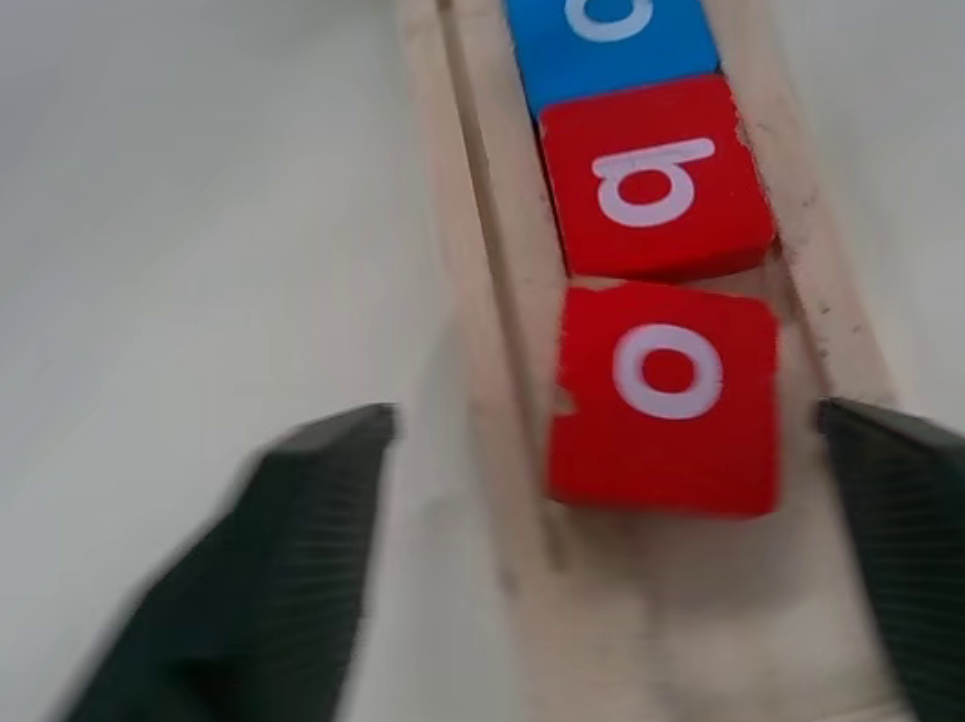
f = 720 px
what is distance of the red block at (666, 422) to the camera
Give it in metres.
0.094 m
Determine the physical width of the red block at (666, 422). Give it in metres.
0.028 m
